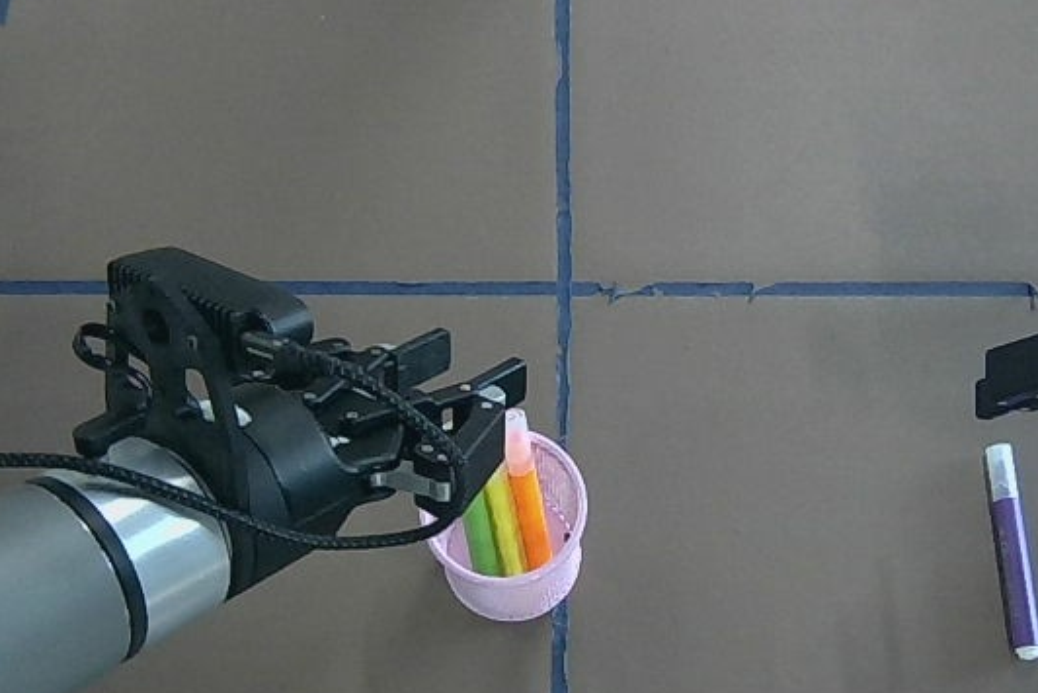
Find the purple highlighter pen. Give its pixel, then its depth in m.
(1009, 529), 0.833 m
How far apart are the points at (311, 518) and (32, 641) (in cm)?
12.1
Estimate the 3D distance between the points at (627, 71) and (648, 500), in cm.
31.6
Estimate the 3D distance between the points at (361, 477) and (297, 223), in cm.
40.7
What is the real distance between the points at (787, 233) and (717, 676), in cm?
30.4
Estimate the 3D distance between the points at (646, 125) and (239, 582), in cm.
51.7
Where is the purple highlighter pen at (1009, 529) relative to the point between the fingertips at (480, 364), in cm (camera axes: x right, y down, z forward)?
30.8, 9.0, 17.3
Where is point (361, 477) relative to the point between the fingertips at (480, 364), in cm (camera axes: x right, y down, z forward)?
-4.0, 5.3, -10.5
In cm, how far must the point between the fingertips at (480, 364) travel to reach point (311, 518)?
15.2
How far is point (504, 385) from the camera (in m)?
0.63
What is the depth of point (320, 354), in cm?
63.3
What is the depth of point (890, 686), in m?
0.81
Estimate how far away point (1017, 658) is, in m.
0.82
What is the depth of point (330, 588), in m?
0.83
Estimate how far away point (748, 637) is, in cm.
81.7
